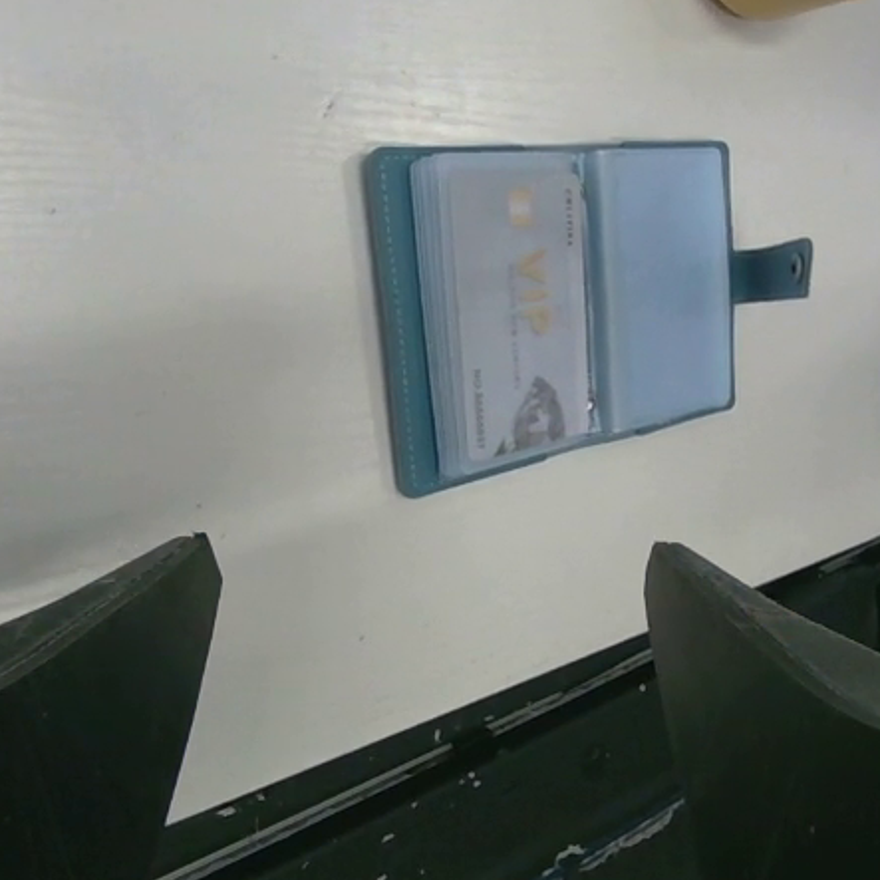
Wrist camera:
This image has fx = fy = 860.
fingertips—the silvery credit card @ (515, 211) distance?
150 mm
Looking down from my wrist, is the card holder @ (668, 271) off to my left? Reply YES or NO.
NO
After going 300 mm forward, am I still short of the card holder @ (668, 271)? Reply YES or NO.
NO
